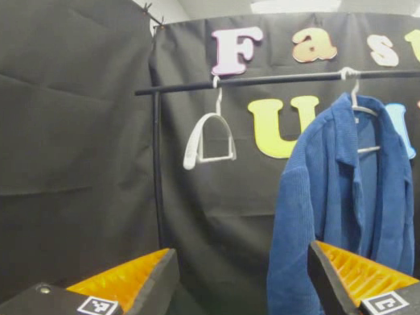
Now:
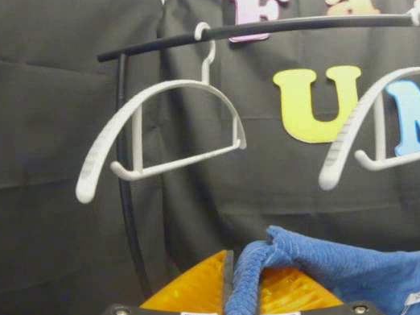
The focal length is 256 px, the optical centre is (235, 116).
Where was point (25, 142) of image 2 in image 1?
[48, 154]
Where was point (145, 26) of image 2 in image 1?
[139, 57]
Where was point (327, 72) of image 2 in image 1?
[292, 101]
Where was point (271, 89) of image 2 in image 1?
[246, 116]
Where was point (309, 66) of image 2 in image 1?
[277, 96]
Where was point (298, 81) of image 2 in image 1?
[268, 109]
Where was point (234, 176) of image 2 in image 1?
[218, 186]
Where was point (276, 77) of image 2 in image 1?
[250, 106]
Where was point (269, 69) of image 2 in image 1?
[244, 99]
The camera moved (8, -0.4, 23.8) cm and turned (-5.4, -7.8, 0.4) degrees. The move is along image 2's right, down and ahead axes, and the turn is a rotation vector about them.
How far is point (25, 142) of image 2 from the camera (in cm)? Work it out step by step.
Same point in image 1: (48, 154)
Lens distortion: too large to triangulate
Depth ≈ 57.2 cm
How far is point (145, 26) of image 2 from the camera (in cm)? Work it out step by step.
Same point in image 1: (139, 57)
Lens distortion: too large to triangulate
Depth ≈ 112.7 cm
